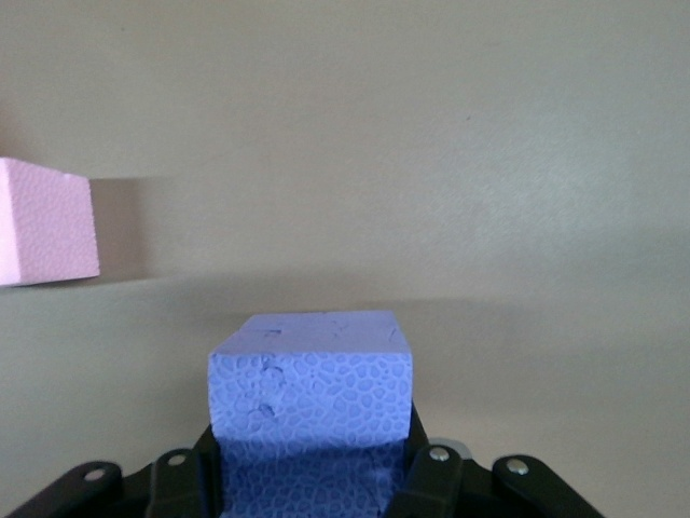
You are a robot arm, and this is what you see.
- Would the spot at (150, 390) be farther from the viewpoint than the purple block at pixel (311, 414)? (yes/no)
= Yes
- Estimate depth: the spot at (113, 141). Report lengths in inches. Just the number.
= 9.9
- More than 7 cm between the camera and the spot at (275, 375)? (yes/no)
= Yes
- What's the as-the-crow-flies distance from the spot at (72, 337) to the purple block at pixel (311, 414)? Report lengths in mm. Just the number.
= 209
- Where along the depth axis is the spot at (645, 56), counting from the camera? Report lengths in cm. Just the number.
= 23.5
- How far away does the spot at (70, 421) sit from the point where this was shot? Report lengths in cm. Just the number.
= 25.6
